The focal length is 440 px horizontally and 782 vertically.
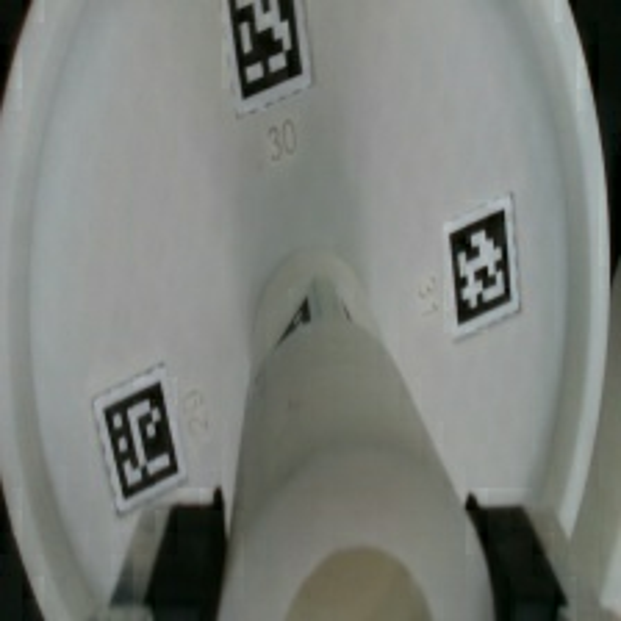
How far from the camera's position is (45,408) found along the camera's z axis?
0.479ft

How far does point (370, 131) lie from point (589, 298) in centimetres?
8.3

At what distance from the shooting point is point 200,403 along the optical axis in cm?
15.2

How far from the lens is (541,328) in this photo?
162mm

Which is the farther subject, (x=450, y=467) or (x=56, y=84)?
(x=450, y=467)

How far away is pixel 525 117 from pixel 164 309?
0.417 feet

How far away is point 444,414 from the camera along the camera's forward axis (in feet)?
0.536

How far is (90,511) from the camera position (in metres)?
0.153

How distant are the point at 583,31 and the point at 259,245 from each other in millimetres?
120

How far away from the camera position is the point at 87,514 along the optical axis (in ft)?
0.501

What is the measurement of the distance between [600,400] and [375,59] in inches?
4.38

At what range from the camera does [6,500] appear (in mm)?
140

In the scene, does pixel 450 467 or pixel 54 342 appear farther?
pixel 450 467

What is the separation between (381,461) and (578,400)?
12.5 centimetres

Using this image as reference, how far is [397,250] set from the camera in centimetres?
15.3

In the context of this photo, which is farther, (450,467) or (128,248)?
(450,467)

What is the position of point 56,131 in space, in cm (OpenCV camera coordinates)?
(-7.8, -3.0, 13.4)

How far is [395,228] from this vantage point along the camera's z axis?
0.497 feet

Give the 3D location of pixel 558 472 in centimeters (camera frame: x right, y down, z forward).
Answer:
(9.1, 3.5, 16.4)

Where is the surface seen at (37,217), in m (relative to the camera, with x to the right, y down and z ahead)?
(-0.086, -0.015, 0.136)

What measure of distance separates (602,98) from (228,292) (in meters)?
0.138
